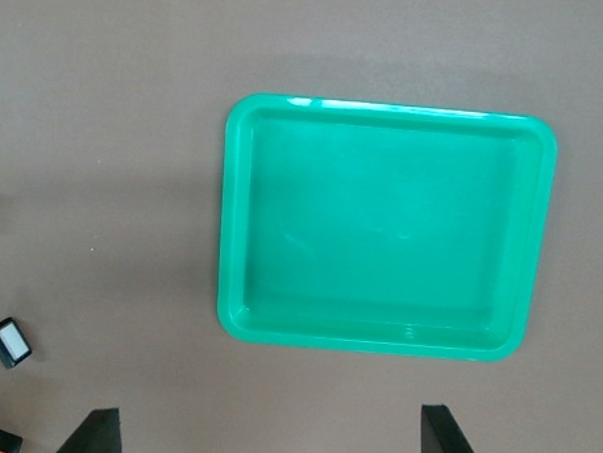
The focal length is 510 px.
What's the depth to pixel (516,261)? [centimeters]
53.9 centimetres
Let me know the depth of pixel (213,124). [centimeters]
53.2 centimetres
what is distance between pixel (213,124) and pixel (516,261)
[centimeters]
35.1 centimetres
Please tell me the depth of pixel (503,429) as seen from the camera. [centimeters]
59.3 centimetres
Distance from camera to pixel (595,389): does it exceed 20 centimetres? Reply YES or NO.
YES
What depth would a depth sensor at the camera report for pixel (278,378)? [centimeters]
59.1 centimetres
